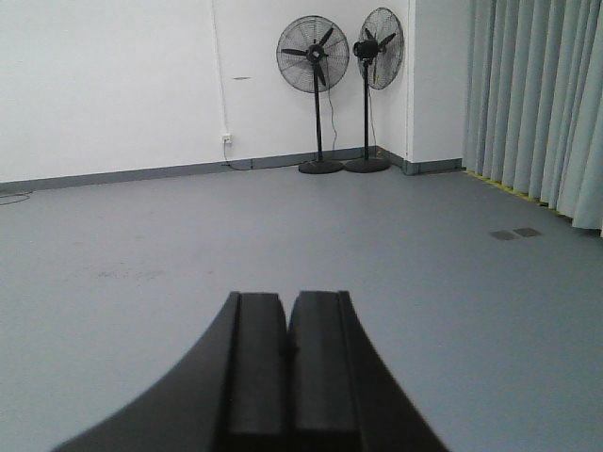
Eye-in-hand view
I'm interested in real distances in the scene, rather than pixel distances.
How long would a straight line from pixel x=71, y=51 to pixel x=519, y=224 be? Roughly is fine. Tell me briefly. 3.4 meters or so.
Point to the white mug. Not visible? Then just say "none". none
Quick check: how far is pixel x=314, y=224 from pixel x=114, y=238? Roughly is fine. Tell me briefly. Somewhere around 1.2 meters.
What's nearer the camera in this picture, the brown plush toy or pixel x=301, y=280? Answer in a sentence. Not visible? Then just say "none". none
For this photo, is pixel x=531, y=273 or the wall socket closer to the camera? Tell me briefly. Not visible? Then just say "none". Closer: pixel x=531, y=273
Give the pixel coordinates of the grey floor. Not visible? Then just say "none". x=141, y=226
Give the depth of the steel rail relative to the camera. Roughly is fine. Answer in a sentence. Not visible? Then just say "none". none
